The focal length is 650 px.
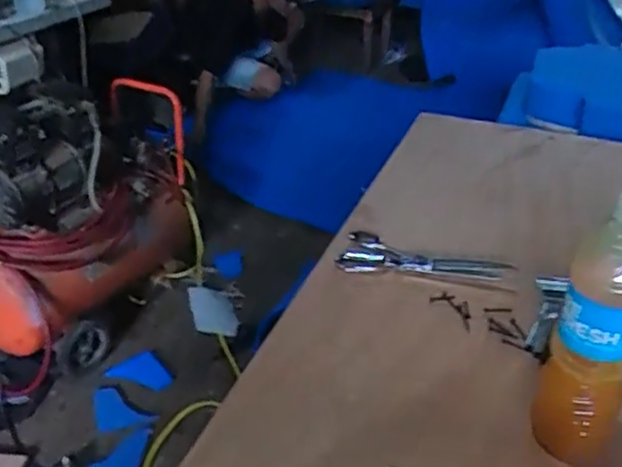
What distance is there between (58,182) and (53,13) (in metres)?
0.577

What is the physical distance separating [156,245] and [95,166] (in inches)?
16.17

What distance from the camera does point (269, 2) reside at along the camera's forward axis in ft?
8.783

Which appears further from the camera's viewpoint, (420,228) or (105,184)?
(105,184)

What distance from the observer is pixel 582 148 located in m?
1.186

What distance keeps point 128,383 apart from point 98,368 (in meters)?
0.089

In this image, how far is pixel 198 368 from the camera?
1.626m

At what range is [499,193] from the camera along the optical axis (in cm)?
95.4

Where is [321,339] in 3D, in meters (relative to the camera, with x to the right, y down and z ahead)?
(0.014, 0.134, 0.821)

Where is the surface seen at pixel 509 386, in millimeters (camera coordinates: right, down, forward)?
(221, 170, 714)

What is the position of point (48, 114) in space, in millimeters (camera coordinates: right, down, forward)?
(-611, -277, 1543)

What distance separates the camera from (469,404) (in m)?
0.695

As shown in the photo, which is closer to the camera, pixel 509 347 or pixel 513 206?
pixel 509 347

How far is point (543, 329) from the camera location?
2.543 ft

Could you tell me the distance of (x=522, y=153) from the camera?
1229mm

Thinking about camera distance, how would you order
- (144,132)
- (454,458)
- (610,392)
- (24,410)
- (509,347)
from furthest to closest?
(144,132), (24,410), (509,347), (454,458), (610,392)

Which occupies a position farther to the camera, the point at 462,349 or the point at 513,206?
the point at 513,206

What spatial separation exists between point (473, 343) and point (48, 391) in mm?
1163

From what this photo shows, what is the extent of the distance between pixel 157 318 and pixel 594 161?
1.177 metres

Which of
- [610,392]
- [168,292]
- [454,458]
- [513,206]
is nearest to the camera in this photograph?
[610,392]

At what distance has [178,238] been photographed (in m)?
1.901

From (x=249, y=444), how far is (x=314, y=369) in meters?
0.145

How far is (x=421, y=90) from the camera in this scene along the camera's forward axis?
2.731 metres
